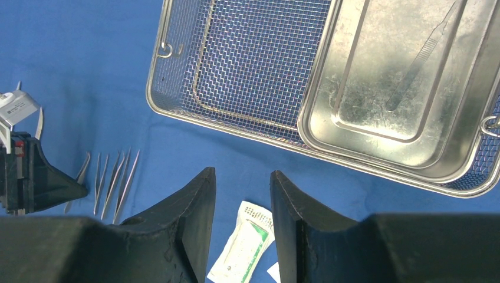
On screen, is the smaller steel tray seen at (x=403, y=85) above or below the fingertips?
Above
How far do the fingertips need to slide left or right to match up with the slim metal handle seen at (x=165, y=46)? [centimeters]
8.9 centimeters to the left
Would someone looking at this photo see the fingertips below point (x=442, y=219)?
Nope
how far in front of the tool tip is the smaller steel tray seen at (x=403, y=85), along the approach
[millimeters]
Approx. 144 millimeters
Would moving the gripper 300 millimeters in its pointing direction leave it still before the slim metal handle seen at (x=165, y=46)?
Nope
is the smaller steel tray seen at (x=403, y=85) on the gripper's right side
Yep
